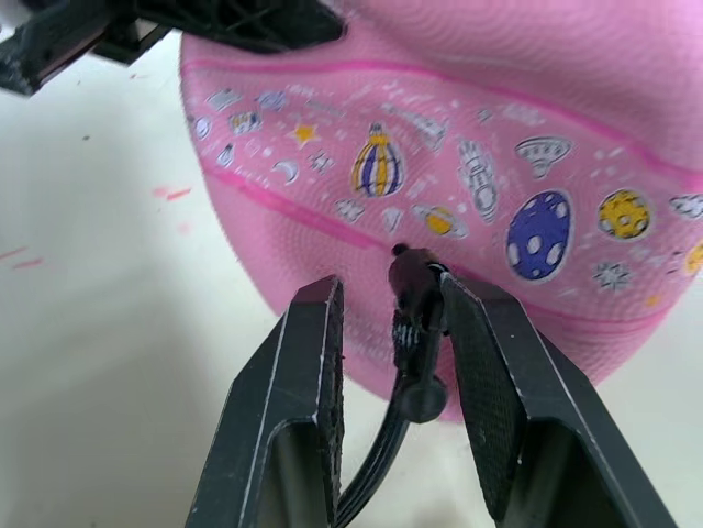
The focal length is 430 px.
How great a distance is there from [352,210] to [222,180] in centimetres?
4.9

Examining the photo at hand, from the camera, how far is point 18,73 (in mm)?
114

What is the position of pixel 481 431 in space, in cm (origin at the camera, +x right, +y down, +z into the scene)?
(2.2, 2.9, 7.2)

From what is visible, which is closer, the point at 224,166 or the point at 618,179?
the point at 618,179

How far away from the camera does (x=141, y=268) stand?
0.229 m

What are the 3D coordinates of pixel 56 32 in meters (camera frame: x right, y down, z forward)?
(-0.087, -0.067, 0.125)

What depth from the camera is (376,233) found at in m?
0.138

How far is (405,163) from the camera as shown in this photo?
0.438 ft

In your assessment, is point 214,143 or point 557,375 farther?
point 214,143

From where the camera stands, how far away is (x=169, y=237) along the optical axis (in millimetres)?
236

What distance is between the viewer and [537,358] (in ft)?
0.215

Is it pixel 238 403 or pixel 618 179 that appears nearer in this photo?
pixel 238 403

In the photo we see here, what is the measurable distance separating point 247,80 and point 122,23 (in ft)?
0.165

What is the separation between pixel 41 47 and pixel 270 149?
0.228 feet

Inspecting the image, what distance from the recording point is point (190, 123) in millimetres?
154

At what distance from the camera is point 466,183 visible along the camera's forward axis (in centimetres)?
12.3
